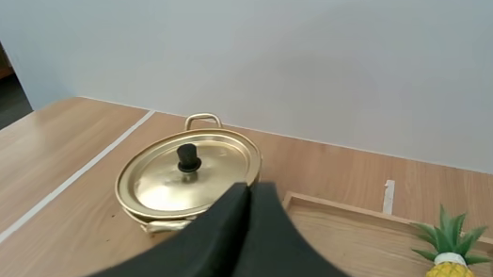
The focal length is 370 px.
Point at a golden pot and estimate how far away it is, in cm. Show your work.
Pixel: (171, 182)
Endpoints: (130, 215), (242, 135)
Apparent span = √((242 − 130)² + (215 − 135)²) = 138 px
Actual span ≈ 17.0 cm
Distance from the camera = focal length × actual span ÷ apparent span = 370 × 17.0 ÷ 138 = 45.6 cm
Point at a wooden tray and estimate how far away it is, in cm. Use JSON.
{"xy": [368, 243], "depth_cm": 42.6}
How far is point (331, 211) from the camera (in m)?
0.46
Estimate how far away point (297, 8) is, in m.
0.51
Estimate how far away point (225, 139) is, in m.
0.49
